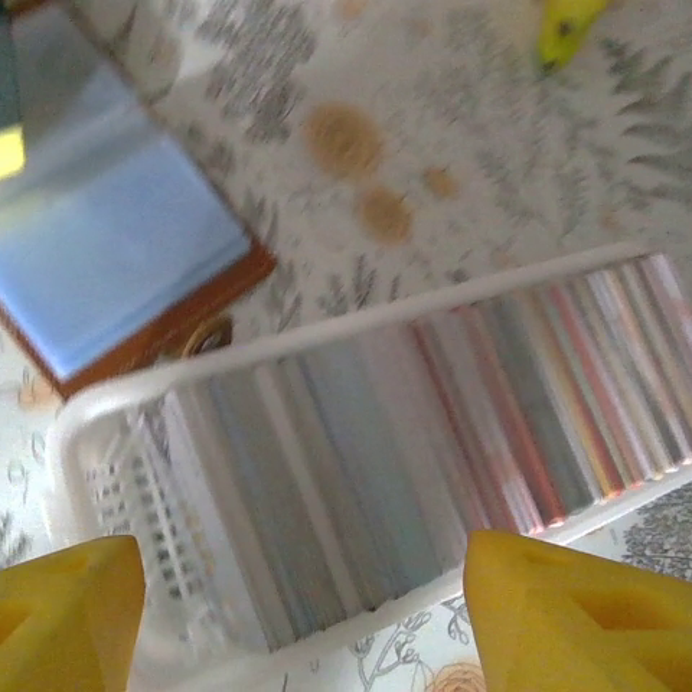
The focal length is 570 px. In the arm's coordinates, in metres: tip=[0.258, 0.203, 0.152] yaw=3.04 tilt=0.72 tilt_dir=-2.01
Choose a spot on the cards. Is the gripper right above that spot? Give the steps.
Cards: pixel (453, 433)
Where the gripper would land: (228, 526)
Error right in the picture ≈ 0.078 m
Error up in the picture ≈ 0.028 m
Picture right, in the arm's axes = (cos(yaw), sin(yaw)) = (cos(3.04), sin(3.04)) = (-0.995, 0.101)
Picture up, in the arm's axes = (-sin(yaw), cos(yaw)) = (-0.101, -0.995)
Move = error right × picture right + error up × picture up = 0.078 × (-0.995, 0.101) + 0.028 × (-0.101, -0.995) = (-0.080, -0.020) m
Goal = tip + move = (0.258, 0.203) + (-0.080, -0.020) = (0.178, 0.183) m
Distance to move = √((-0.080)² + (-0.020)²) = 0.082 m
Lined up (within 0.02 m)? 0.082 ≥ 0.02, so no
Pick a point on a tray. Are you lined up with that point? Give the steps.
Tray: pixel (265, 346)
Where the gripper would land: (228, 526)
Error right in the picture ≈ 0.015 m
Error up in the picture ≈ 0.060 m
Picture right, in the arm's axes = (cos(yaw), sin(yaw)) = (cos(3.04), sin(3.04)) = (-0.995, 0.101)
Picture up, in the arm's axes = (-sin(yaw), cos(yaw)) = (-0.101, -0.995)
Move = error right × picture right + error up × picture up = 0.015 × (-0.995, 0.101) + 0.060 × (-0.101, -0.995) = (-0.021, -0.058) m
Goal = tip + move = (0.258, 0.203) + (-0.021, -0.058) = (0.237, 0.145) m
Distance to move = √((-0.021)² + (-0.058)²) = 0.062 m
Lined up (within 0.02 m)? 0.062 ≥ 0.02, so no
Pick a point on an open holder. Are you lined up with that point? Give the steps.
Open holder: pixel (92, 245)
Where the gripper would land: (228, 526)
Error right in the picture ≈ -0.049 m
Error up in the picture ≈ 0.108 m
Picture right, in the arm's axes = (cos(yaw), sin(yaw)) = (cos(3.04), sin(3.04)) = (-0.995, 0.101)
Picture up, in the arm's axes = (-sin(yaw), cos(yaw)) = (-0.101, -0.995)
Move = error right × picture right + error up × picture up = -0.049 × (-0.995, 0.101) + 0.108 × (-0.101, -0.995) = (0.038, -0.112) m
Goal = tip + move = (0.258, 0.203) + (0.038, -0.112) = (0.296, 0.091) m
Distance to move = √(0.038² + (-0.112)²) = 0.118 m
Lined up (within 0.02 m)? 0.118 ≥ 0.02, so no
